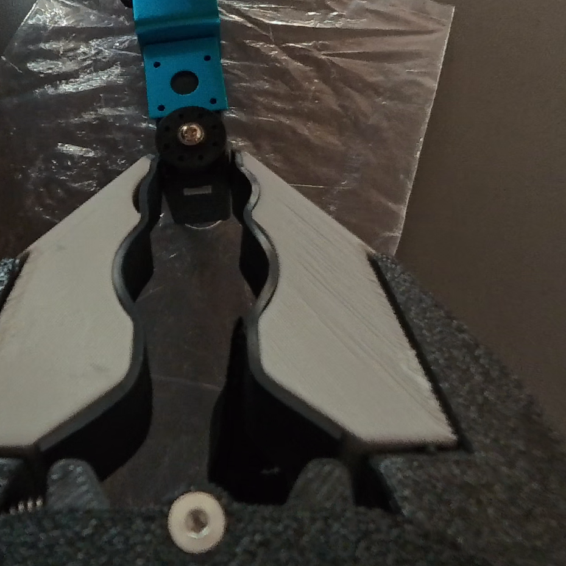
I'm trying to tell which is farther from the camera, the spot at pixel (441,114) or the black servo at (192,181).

The spot at pixel (441,114).

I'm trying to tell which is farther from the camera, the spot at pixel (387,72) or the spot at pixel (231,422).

The spot at pixel (387,72).

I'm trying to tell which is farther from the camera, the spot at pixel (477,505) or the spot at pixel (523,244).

The spot at pixel (523,244).

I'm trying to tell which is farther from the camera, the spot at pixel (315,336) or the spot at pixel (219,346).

The spot at pixel (219,346).

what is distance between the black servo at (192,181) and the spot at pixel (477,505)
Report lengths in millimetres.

96 mm.

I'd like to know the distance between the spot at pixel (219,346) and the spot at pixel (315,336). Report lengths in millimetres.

89 mm.

